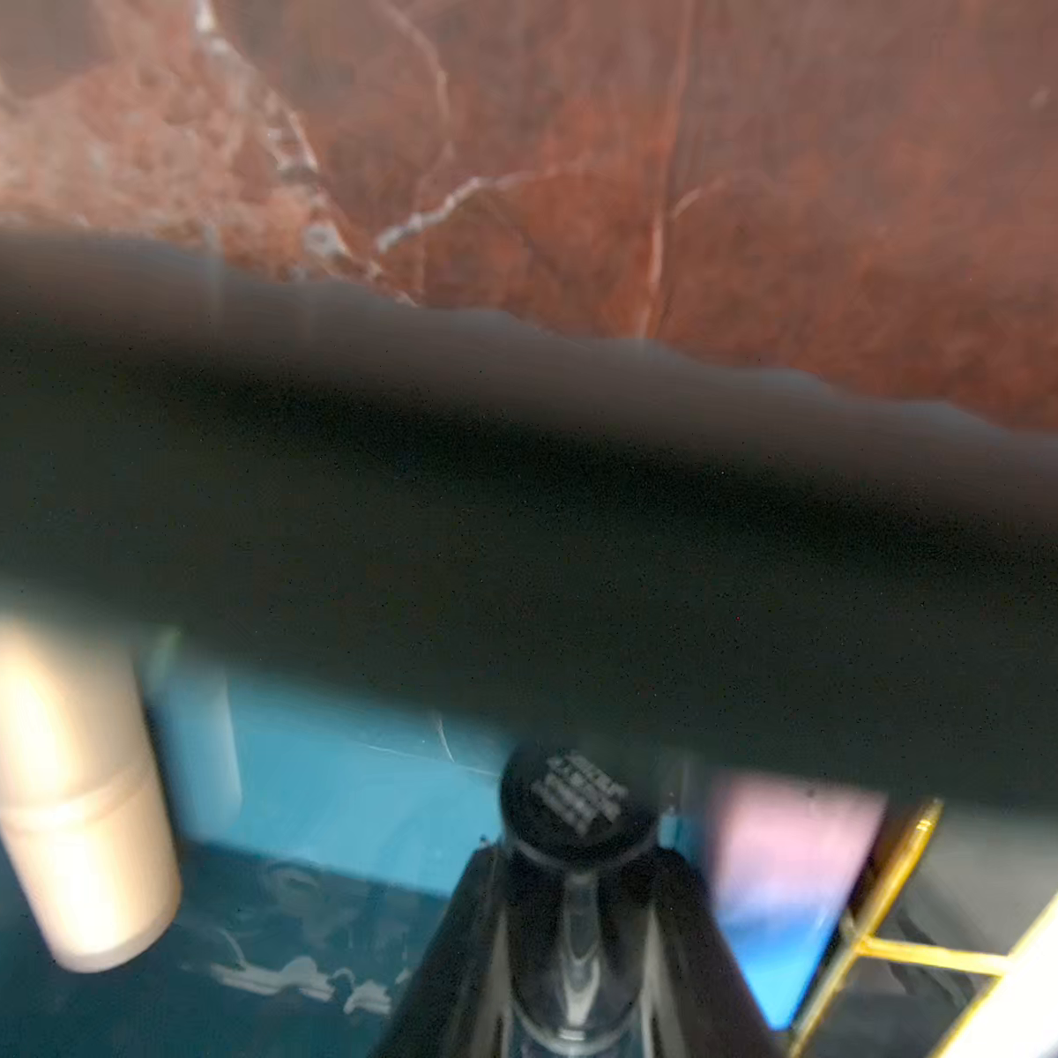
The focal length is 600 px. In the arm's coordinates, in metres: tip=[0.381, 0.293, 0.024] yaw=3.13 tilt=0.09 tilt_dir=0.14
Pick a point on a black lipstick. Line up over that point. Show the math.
Black lipstick: at (575, 796)
Where the gripper would land: (578, 869)
Offset right in the picture ≈ 0.000 m
Offset up in the picture ≈ 0.026 m
Picture right, in the arm's axes = (cos(yaw), sin(yaw)) = (cos(3.13), sin(3.13)) = (-1.000, 0.012)
Picture up, in the arm's axes = (-sin(yaw), cos(yaw)) = (-0.012, -1.000)
Move = offset right × picture right + offset up × picture up = 0.000 × (-1.000, 0.012) + 0.026 × (-0.012, -1.000) = (0.000, -0.026) m
Goal = tip + move = (0.381, 0.293) + (0.000, -0.026) = (0.381, 0.267) m
Distance to move = √(0.000² + (-0.026)²) = 0.026 m
Lined up before the move (within 0.02 m)? 0.026 ≥ 0.02, so no
